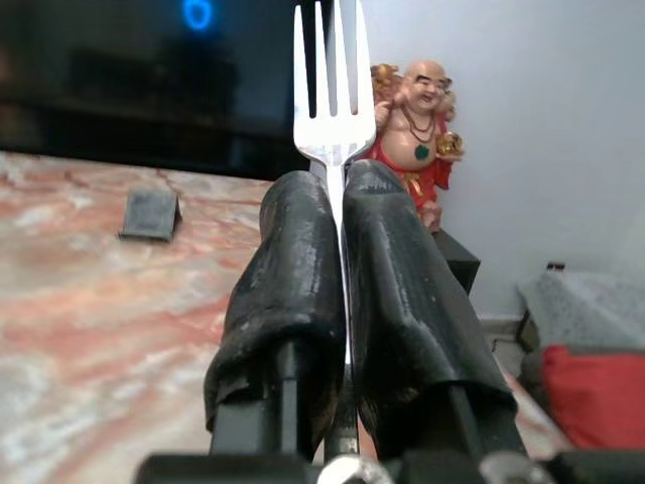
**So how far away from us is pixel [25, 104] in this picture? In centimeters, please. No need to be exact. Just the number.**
92

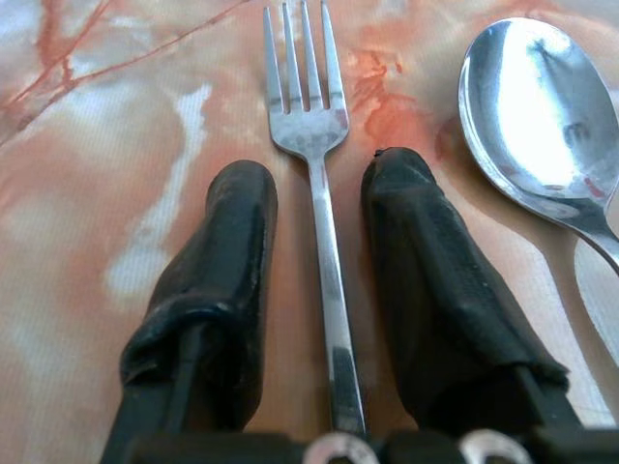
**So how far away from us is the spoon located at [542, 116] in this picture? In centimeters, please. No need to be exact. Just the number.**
10

